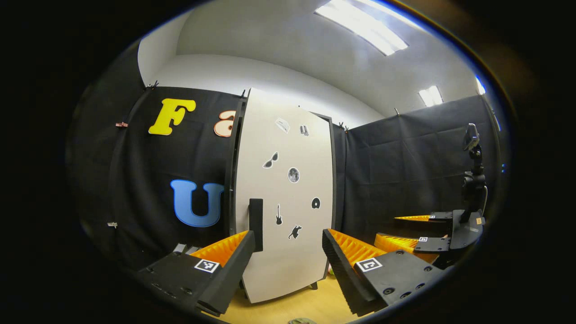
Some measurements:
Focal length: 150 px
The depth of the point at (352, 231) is 41.4 inches.
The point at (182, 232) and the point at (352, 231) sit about 51.9 inches from each other.
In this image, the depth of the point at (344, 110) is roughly 55.7 inches.
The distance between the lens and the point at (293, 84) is 49.5 inches.
